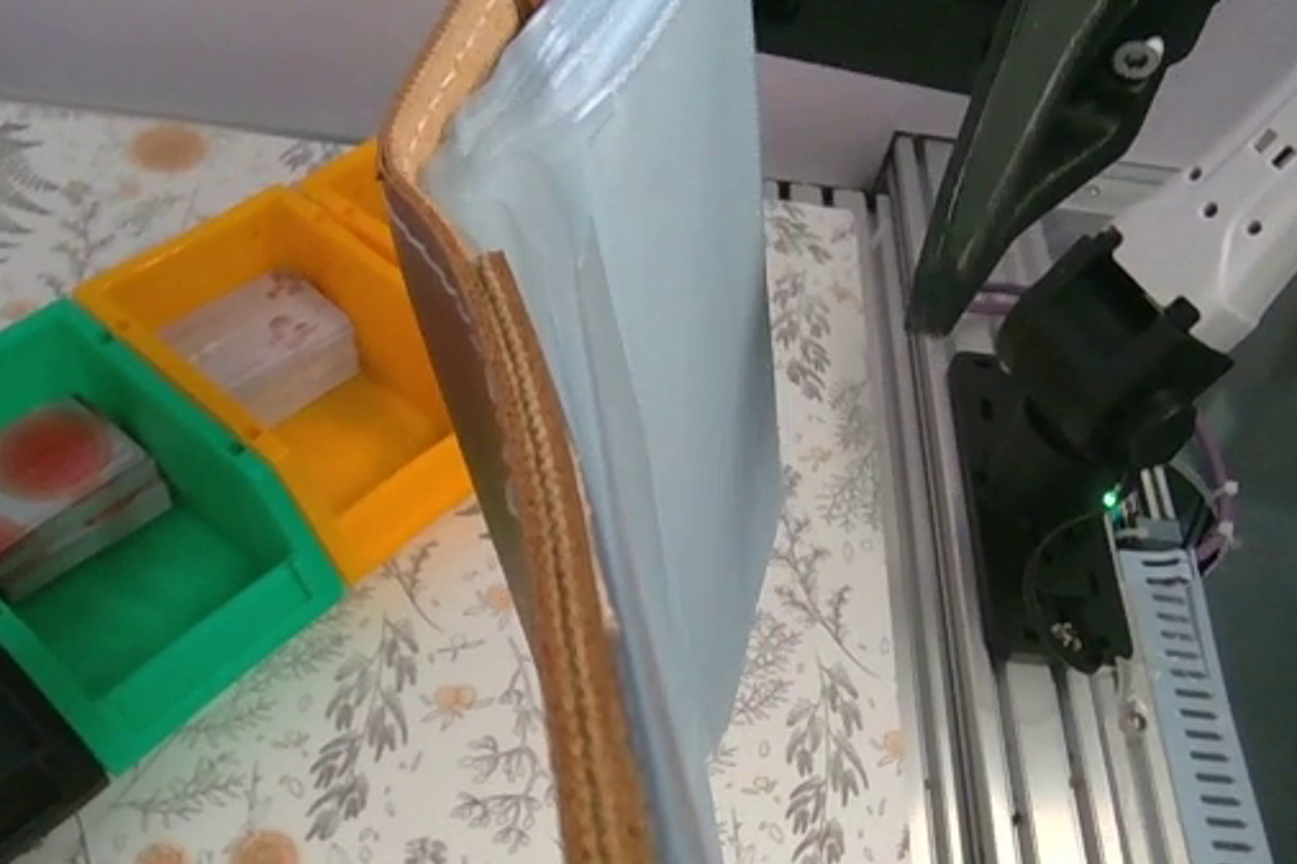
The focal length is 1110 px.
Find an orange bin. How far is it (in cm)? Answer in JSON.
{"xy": [401, 478], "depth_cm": 49.6}
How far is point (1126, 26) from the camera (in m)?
0.162
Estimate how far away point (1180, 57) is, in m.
0.171
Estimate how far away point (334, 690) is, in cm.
49.0
